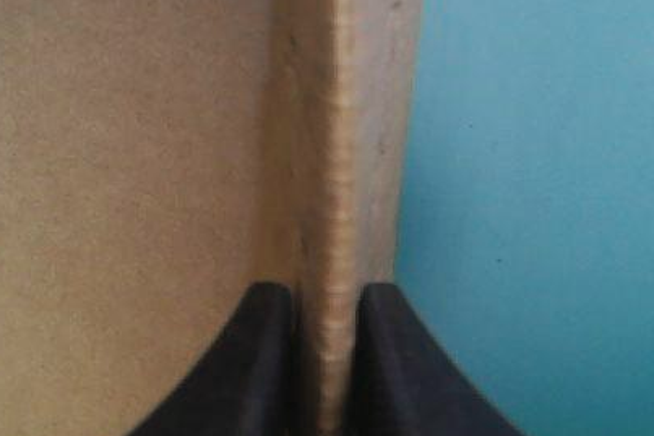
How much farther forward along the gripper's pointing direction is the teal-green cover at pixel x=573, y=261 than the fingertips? 0.127m in the pointing direction.
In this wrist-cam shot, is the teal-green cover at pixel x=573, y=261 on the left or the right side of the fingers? From what I can see, right.
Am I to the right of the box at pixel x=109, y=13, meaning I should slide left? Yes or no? Yes.
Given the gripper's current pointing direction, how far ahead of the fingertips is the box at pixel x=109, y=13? 0.079m along the approach axis.
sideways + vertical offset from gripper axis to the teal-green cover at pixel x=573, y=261 Shift 0.083m to the right and 0.059m down.
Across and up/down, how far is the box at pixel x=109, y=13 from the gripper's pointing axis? Go 0.049m to the left and 0.033m up.
